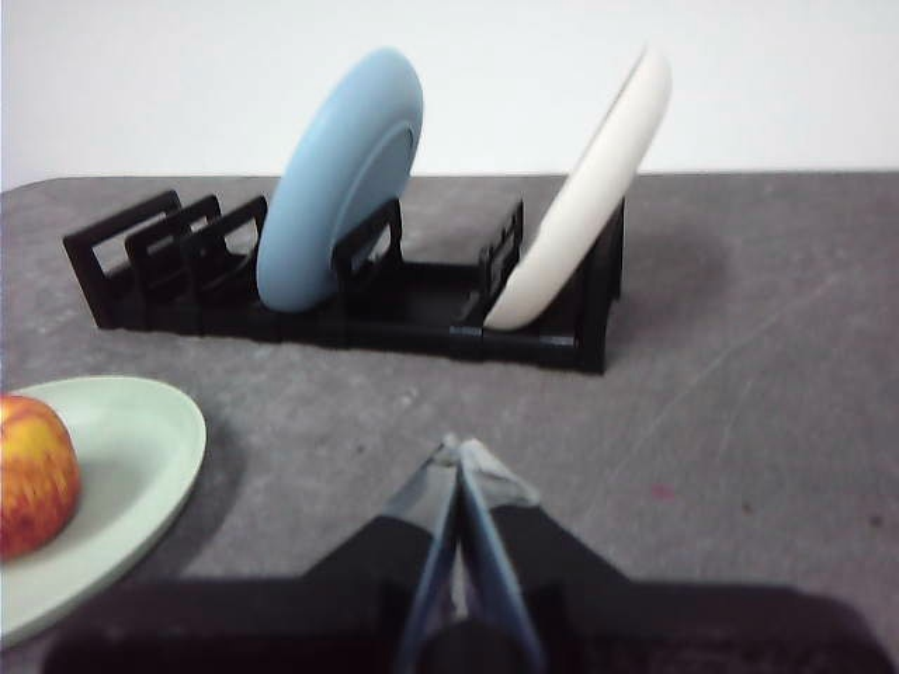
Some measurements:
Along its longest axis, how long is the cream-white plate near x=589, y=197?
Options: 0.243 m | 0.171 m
0.171 m
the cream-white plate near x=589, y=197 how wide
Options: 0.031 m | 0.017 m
0.031 m
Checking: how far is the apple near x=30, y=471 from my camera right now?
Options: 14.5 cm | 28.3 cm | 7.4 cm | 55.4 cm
28.3 cm
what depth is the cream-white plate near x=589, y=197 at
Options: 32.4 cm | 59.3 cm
32.4 cm
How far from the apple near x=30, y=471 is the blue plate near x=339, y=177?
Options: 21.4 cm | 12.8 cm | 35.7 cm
21.4 cm
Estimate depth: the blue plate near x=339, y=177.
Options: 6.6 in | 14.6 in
14.6 in
